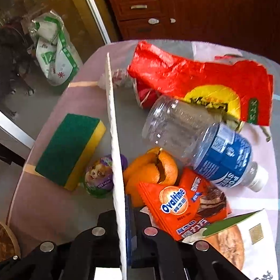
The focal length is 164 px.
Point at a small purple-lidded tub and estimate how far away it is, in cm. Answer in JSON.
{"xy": [99, 176], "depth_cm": 20.5}
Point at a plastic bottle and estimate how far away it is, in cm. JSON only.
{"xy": [205, 144], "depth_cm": 14.3}
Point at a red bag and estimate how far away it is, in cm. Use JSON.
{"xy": [200, 77], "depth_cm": 18.3}
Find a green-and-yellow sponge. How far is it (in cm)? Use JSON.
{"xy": [69, 149], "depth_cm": 22.9}
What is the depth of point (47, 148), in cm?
24.3
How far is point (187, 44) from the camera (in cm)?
31.3
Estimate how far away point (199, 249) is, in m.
0.063
